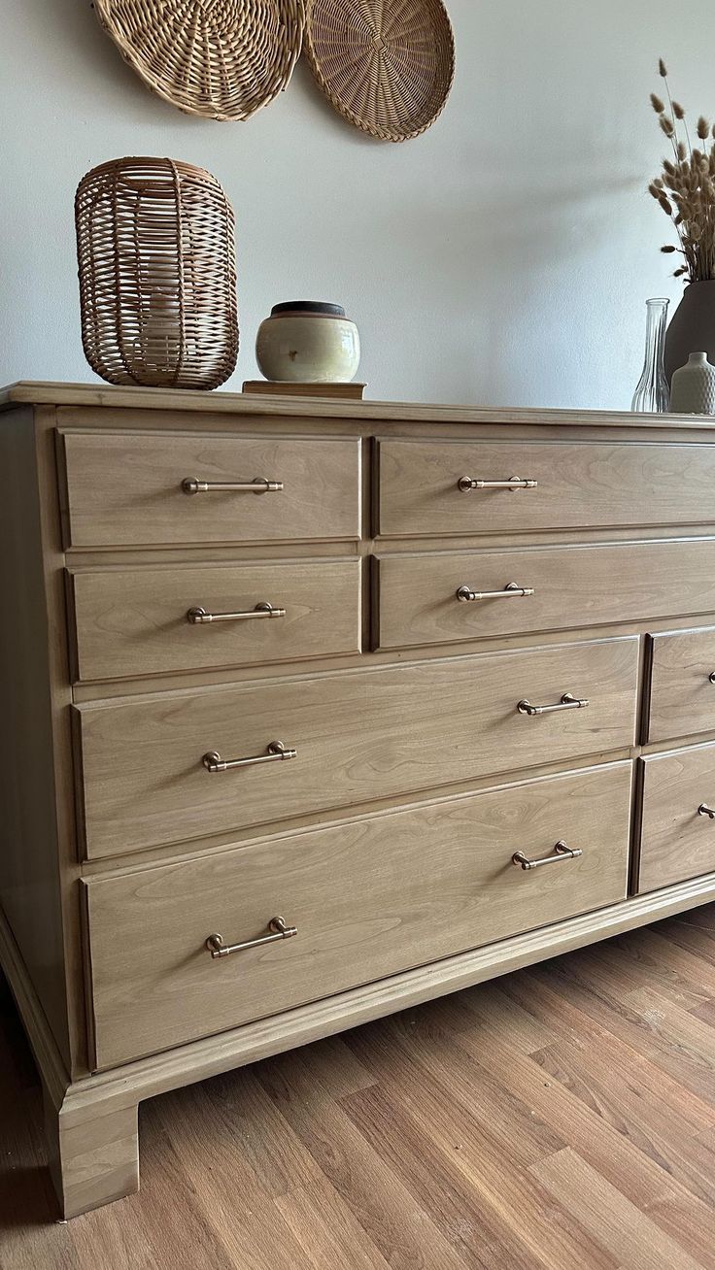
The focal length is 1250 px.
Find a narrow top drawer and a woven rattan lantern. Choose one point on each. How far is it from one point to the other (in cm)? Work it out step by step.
Narrow top drawer: pixel (173, 514), depth ≈ 132.1 cm
Woven rattan lantern: pixel (156, 273), depth ≈ 140.6 cm
Offset across the image ≈ 28.1 cm
Depth offset = 140.6 - 132.1 = 8.5 cm
Total distance = sqrt(offset across the image^2 + depth offset^2) = sqrt(28.1^2 + 8.5^2) = 29.4 cm
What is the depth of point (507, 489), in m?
1.53
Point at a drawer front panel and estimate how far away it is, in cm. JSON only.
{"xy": [342, 737], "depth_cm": 146.5}
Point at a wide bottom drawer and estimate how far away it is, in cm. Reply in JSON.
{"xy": [346, 904], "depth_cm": 150.0}
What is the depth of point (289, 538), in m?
1.40
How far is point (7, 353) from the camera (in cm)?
165.9
